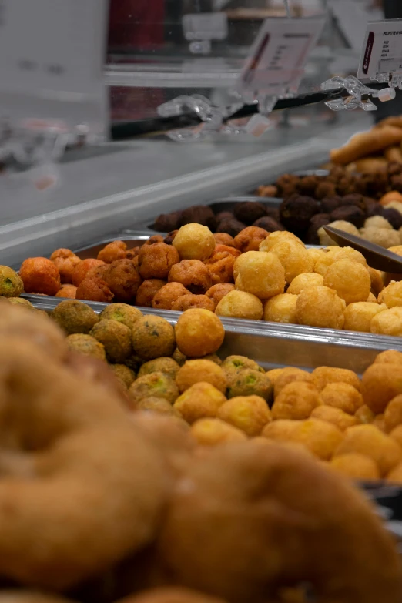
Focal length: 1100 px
Based on the photo, the length of the pale yellow fried dough ball near <307, 434> is estimated at 48 millimeters.
The pale yellow fried dough ball near <307, 434> is at a depth of 691 millimeters.
A grasp on the dark brown fried ball near <122, 279> requires a jaw opening of about 32 millimeters.
From one end to the other, the golden fried ball near <246, 413> is roughly 35 millimeters.
In the real scene, the dark brown fried ball near <122, 279> and the golden fried ball near <246, 413> are separated by 322 millimeters, point to point.
The camera sees the golden fried ball near <246, 413> at a depth of 734 millimeters.
In camera coordinates, the dark brown fried ball near <122, 279> has a depth of 1024 millimeters.
